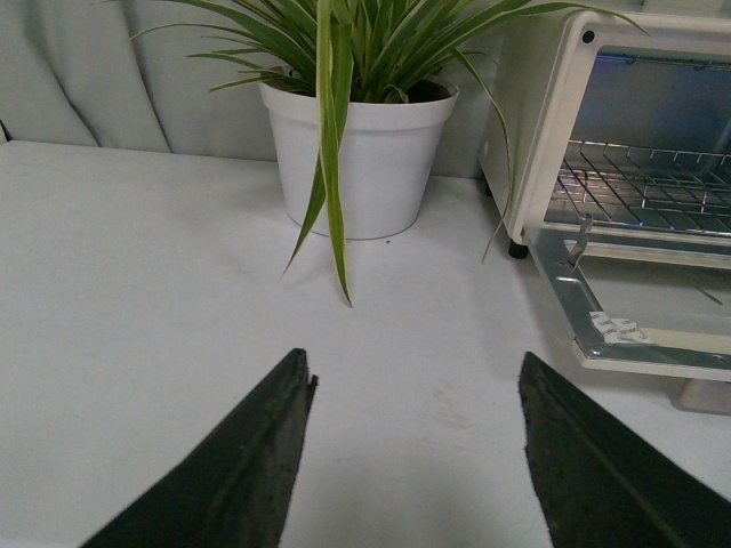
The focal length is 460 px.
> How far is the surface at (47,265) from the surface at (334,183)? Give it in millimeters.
252
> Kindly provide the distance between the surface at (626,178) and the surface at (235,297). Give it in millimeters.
409
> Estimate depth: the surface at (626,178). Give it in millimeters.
472
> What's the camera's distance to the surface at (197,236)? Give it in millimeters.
423
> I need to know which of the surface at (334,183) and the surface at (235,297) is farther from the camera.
surface at (235,297)
